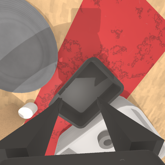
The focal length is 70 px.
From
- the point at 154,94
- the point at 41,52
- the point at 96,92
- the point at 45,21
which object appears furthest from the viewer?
the point at 154,94

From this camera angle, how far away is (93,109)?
0.660 feet

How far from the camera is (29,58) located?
17.3 cm

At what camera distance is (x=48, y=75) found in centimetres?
17.7

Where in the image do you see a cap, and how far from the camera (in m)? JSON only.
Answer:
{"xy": [28, 110], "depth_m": 0.188}

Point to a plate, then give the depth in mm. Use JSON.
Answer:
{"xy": [25, 48], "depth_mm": 166}

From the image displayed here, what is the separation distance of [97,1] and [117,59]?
0.140 meters

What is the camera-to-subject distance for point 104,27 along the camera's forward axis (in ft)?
0.556

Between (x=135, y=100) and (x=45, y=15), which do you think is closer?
(x=45, y=15)

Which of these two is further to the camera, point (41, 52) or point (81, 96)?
point (81, 96)

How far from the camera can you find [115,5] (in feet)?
0.522

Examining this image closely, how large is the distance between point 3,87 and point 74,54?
0.203m

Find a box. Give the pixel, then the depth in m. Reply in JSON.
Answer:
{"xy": [9, 120], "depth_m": 0.174}

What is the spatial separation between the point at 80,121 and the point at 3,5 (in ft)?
1.050

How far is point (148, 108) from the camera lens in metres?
0.248

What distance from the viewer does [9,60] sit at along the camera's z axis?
17.1 centimetres

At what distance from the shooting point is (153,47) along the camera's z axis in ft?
0.623

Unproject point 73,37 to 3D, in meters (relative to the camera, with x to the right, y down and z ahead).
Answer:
(-0.022, -0.111, 0.171)

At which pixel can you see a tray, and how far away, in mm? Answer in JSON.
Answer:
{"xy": [87, 92], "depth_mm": 209}

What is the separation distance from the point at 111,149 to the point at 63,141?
216 millimetres

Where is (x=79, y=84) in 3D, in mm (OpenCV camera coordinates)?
(-9, 6, 201)
